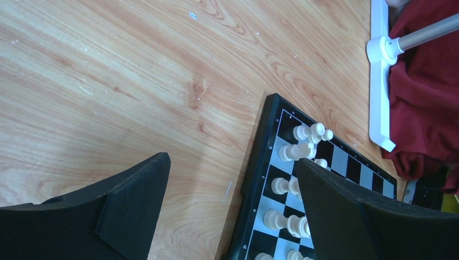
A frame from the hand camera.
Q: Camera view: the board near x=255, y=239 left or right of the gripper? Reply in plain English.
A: Compared with the jaws, the board near x=255, y=239 is off to the right.
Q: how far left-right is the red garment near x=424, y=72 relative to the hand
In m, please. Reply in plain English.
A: The side-to-side move that centers the gripper on the red garment near x=424, y=72 is 0.335 m right.
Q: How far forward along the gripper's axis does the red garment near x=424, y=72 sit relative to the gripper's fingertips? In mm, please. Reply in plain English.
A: The remaining forward travel before the fingers are even with the red garment near x=424, y=72 is 269 mm.
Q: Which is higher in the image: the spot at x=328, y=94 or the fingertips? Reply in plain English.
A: The spot at x=328, y=94 is higher in the image.
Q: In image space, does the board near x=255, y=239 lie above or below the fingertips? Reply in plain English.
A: In the image, the board near x=255, y=239 is below the fingertips.
